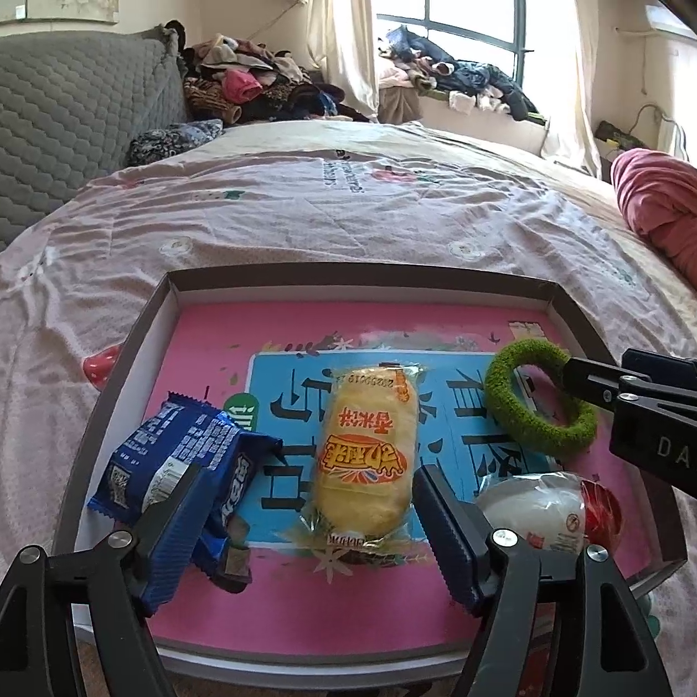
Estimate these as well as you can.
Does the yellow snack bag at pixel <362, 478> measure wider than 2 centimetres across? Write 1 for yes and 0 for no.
1
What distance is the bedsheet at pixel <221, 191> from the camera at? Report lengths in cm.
39.8 centimetres
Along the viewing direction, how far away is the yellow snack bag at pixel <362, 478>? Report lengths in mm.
126 millimetres
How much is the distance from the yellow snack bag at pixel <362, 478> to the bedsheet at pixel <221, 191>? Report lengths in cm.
42.3 centimetres
